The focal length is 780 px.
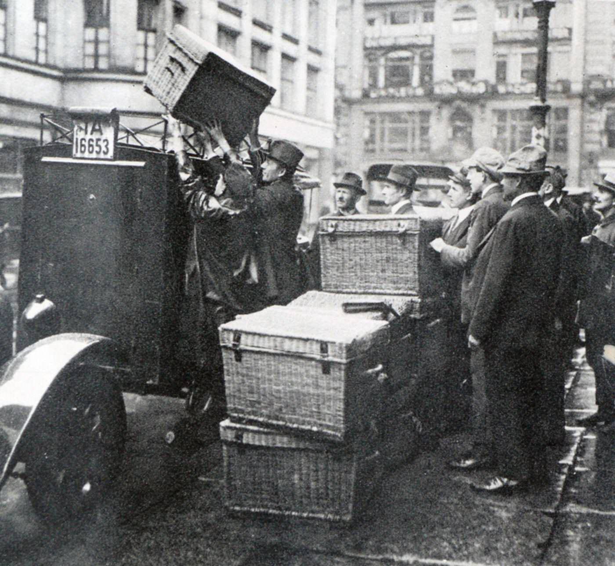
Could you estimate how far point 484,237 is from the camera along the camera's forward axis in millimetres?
5406

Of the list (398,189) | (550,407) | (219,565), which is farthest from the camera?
(398,189)

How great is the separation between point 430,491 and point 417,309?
3.98 feet

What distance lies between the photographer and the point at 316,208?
3497cm

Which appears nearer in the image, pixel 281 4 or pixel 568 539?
pixel 568 539

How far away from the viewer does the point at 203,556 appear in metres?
3.87

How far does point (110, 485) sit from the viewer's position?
4648mm

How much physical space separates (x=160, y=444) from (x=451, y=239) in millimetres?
2645

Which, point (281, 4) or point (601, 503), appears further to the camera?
point (281, 4)

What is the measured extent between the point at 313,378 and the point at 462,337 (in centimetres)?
251

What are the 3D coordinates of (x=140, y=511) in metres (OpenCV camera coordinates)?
(-0.95, 1.30, 4.42)

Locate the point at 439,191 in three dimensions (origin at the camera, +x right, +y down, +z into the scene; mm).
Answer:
(4530, -3118, 26594)

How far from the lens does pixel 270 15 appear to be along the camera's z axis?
28.0m

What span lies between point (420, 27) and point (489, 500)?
53.7 meters

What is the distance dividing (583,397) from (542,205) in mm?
3389

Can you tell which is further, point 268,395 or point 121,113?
point 121,113

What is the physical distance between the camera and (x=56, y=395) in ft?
13.2

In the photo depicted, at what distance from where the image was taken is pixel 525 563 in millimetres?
3865

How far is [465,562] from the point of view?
152 inches

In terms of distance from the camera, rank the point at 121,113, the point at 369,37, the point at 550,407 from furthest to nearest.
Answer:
the point at 369,37 > the point at 121,113 > the point at 550,407

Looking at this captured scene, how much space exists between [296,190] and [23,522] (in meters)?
3.18

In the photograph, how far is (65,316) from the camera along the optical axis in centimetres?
552

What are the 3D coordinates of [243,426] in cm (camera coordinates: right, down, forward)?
(-36, 81, 436)
